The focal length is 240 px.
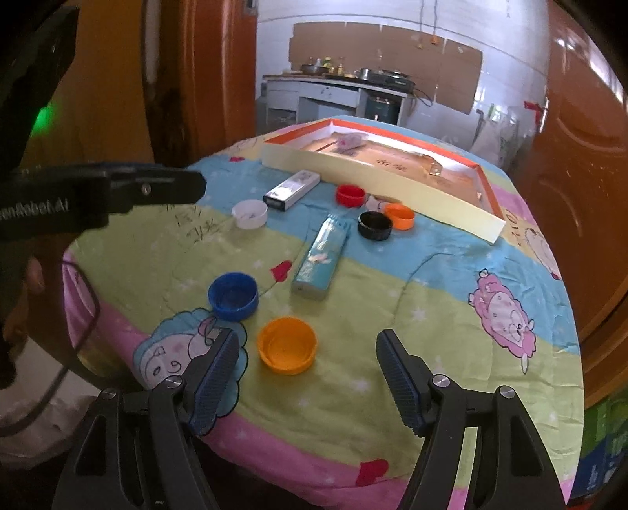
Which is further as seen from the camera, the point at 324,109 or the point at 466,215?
the point at 324,109

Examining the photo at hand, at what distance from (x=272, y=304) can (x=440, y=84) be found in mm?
2261

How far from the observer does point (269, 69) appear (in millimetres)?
1934

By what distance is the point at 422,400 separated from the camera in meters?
0.07

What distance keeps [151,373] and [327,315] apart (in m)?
0.11

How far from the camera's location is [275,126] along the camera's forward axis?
193.9cm

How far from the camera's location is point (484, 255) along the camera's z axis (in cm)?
19.4

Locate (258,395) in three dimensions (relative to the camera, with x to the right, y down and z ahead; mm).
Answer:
(-25, 63, 107)

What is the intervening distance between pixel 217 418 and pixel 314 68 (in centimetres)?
214.5

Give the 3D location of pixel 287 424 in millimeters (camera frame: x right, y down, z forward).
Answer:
(-11, 74, 98)

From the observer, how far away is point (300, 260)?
0.18 m

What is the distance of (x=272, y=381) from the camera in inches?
4.44

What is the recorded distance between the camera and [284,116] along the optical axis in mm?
1834

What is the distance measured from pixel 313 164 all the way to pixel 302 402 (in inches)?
9.43

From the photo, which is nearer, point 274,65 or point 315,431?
point 315,431

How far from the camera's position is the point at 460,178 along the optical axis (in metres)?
0.33

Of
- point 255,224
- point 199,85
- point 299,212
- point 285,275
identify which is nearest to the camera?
point 285,275
